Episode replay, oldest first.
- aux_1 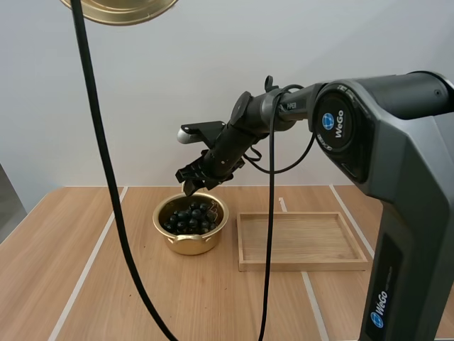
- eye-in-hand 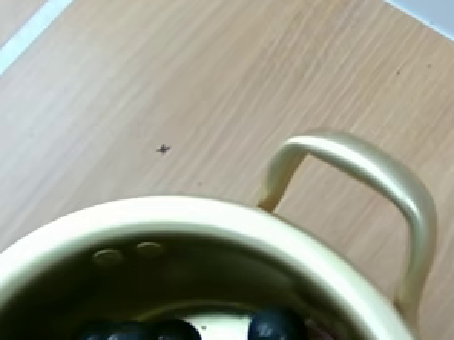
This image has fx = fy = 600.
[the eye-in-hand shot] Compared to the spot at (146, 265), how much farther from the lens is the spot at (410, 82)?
The difference in camera distance, the spot at (410, 82) minus the spot at (146, 265), is 0.062 m.

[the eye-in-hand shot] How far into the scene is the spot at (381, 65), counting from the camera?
The camera is separated from the spot at (381, 65) by 0.267 m.

